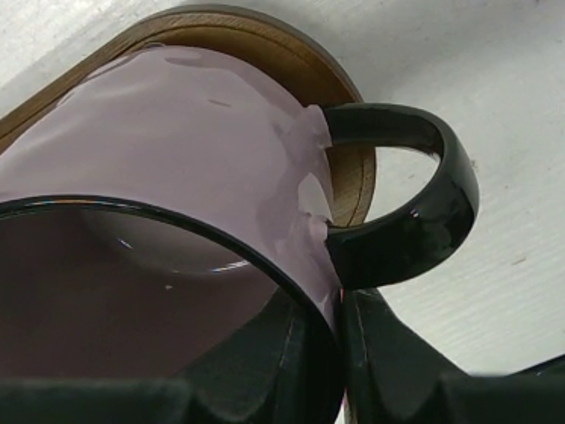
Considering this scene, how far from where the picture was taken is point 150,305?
179mm

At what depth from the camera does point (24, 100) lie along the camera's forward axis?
0.221 metres

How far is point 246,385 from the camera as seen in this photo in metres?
0.076

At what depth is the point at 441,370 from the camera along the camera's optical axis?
8.1 cm

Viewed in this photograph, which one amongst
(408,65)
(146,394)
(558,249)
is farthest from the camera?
(558,249)

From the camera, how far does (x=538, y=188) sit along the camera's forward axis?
8.39 inches

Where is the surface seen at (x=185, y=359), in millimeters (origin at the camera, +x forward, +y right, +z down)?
(166, -26, 40)

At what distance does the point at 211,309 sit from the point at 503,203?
115 millimetres

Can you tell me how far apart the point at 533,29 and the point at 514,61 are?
0.012m

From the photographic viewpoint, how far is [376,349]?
90 mm

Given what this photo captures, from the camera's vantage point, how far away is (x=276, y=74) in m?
0.175

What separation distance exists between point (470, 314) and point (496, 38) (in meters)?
0.116

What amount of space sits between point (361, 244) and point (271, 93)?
57mm

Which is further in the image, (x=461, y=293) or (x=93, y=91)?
(x=461, y=293)

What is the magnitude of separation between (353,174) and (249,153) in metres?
0.077

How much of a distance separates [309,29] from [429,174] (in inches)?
2.67

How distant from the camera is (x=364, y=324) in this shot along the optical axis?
0.101m

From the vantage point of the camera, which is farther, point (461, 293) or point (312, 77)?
point (461, 293)

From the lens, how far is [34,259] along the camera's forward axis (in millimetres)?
154

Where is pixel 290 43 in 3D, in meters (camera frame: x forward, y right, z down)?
(0.172, 0.002, -0.049)

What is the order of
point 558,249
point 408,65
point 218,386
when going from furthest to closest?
point 558,249
point 408,65
point 218,386

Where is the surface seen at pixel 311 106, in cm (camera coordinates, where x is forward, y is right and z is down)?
(16.0, 0.8, -2.8)

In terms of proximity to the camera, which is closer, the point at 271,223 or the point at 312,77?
the point at 271,223
